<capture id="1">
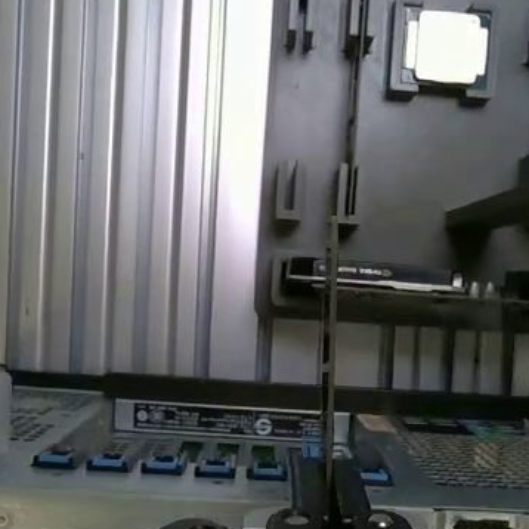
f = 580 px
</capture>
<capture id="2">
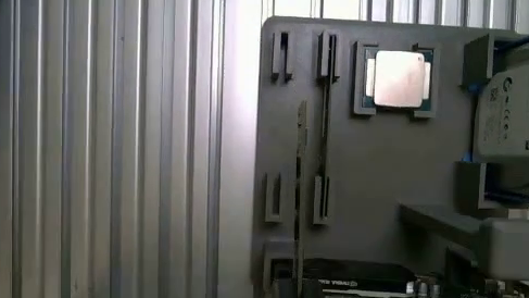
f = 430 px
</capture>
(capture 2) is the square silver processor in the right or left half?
right
